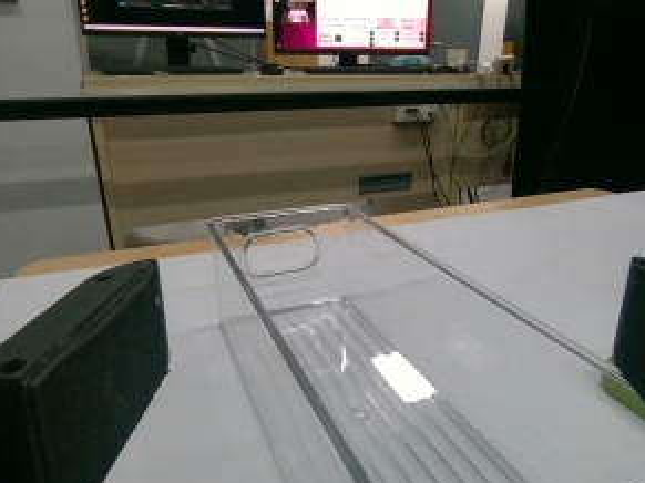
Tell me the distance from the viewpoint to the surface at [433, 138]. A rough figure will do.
about 6 feet

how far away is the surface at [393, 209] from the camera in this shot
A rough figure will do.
about 6 feet

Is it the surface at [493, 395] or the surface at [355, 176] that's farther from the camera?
the surface at [355, 176]

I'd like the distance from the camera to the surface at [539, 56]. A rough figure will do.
about 5 feet

